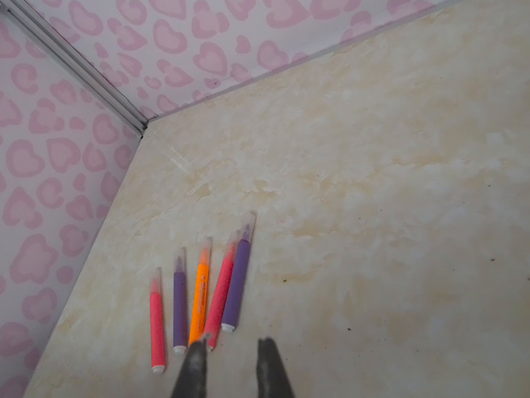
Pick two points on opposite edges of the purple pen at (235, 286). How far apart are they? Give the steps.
True size: about 14.0 cm
Edge pixels: (227, 331), (251, 211)
Apparent size = sqrt((251 - 227)^2 + (331 - 211)^2) = 122 px
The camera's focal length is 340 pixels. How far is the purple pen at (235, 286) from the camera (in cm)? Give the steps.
Depth = focal length * true size / apparent size = 340 * 14.0 / 122 = 39.0 cm
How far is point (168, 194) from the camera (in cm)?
60.2
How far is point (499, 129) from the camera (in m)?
0.323
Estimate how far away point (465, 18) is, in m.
0.419
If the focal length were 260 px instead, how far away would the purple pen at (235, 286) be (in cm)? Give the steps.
Depth = focal length * true size / apparent size = 260 * 14.0 / 122 = 29.8 cm
